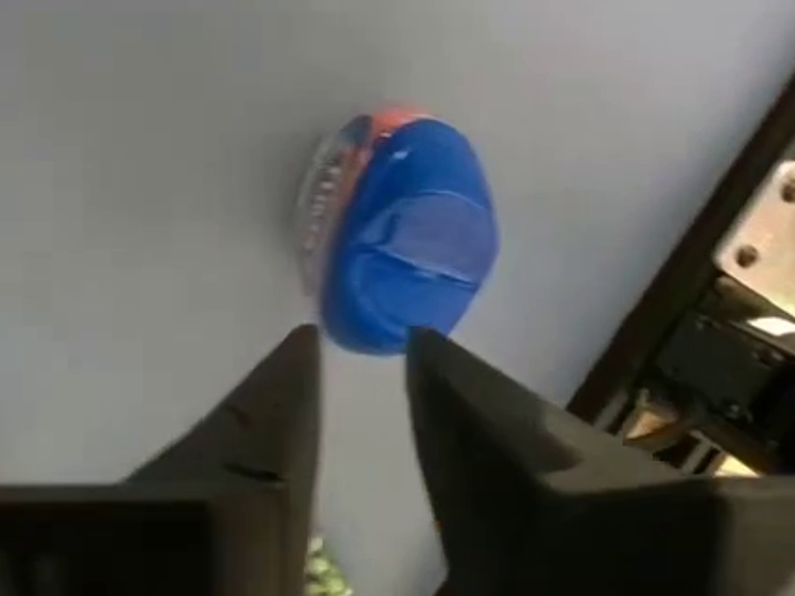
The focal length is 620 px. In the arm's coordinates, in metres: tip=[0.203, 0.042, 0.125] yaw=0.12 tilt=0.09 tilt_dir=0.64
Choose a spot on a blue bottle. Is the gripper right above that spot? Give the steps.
Blue bottle: at (402, 235)
Going straight down, the gripper lands at: (348, 279)
Offset right in the image ≈ 0.013 m
Offset up in the image ≈ 0.010 m
Image right, in the arm's axes = (cos(yaw), sin(yaw)) = (cos(0.12), sin(0.12)) = (0.993, 0.120)
Image up, in the arm's axes = (-sin(yaw), cos(yaw)) = (-0.120, 0.993)
Move = offset right * image right + offset up * image up = 0.013 * (0.993, 0.120) + 0.010 * (-0.120, 0.993) = (0.012, 0.011) m
New position = tip + move = (0.203, 0.042) + (0.012, 0.011) = (0.215, 0.053) m
Distance to move = sqrt(0.012^2 + 0.011^2) = 0.016 m
Lined up (within 0.02 m)? 0.016 < 0.02, so yes
